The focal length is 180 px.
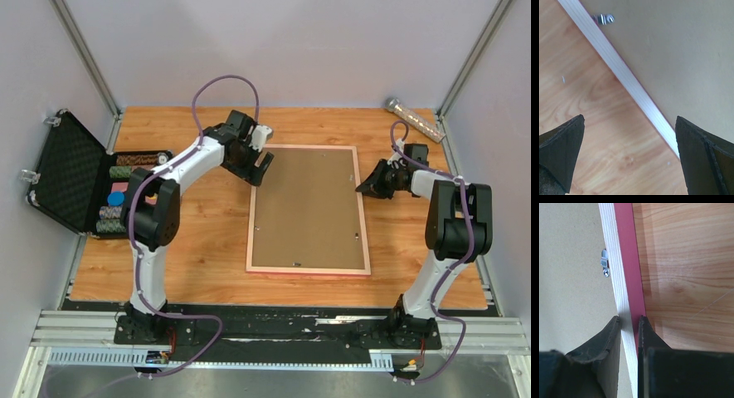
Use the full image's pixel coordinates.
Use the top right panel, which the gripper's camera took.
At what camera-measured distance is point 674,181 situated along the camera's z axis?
257 millimetres

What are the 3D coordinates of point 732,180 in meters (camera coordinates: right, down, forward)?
(0.037, 0.032, 0.068)

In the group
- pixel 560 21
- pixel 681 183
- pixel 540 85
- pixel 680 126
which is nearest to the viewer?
pixel 680 126

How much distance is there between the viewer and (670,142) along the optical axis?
0.690 feet

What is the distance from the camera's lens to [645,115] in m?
0.214

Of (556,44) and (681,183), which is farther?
(681,183)

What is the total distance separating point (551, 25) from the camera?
0.170m

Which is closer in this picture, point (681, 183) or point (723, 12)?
point (723, 12)

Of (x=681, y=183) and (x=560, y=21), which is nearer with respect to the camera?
(x=560, y=21)

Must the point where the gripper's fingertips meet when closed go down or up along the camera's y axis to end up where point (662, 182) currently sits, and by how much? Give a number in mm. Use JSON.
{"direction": "down", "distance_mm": 105}

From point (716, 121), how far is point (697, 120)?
0.026 metres

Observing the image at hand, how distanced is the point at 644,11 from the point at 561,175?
15.5cm

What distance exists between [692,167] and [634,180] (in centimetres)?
16.3

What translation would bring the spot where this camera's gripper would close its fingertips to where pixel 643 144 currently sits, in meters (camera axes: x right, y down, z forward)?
(0.015, 0.042, 0.080)

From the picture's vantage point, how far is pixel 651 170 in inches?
9.68

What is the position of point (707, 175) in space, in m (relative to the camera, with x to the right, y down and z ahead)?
(0.036, 0.039, 0.089)

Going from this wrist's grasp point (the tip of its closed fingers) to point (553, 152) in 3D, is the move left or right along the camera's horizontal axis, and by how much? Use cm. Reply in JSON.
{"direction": "left", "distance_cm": 3.6}

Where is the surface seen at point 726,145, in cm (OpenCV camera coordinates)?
(4.5, 2.4, 8.8)

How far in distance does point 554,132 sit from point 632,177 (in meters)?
0.180

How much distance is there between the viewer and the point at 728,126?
226mm

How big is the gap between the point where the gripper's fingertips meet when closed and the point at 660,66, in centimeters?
7.4

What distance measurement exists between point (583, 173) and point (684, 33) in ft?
0.713

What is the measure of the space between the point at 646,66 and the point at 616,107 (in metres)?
0.059

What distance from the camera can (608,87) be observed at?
198 millimetres

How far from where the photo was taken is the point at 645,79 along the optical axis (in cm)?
19.5

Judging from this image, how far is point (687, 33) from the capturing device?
7.12 inches

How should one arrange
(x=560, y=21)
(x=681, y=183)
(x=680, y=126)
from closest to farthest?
(x=680, y=126) < (x=560, y=21) < (x=681, y=183)
